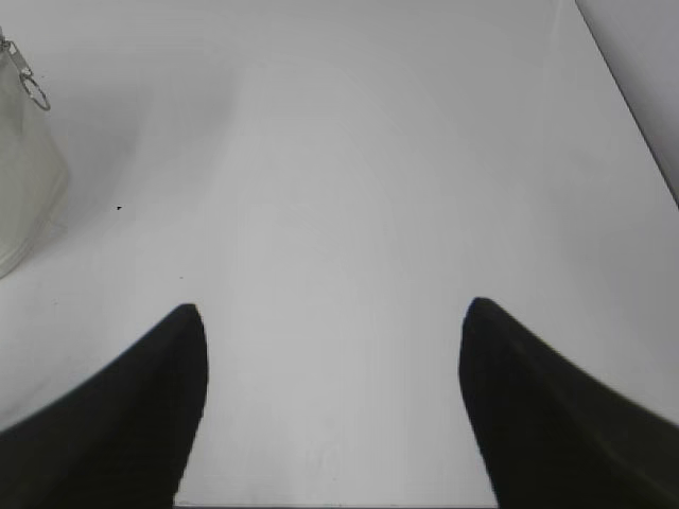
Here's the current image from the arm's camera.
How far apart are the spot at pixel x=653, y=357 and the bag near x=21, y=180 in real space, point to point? About 43.8 cm.
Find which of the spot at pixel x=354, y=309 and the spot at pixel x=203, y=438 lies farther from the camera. The spot at pixel x=354, y=309.
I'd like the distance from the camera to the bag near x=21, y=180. About 35.7 cm.
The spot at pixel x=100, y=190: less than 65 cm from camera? Yes.
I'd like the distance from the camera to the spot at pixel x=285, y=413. About 31.4 cm.
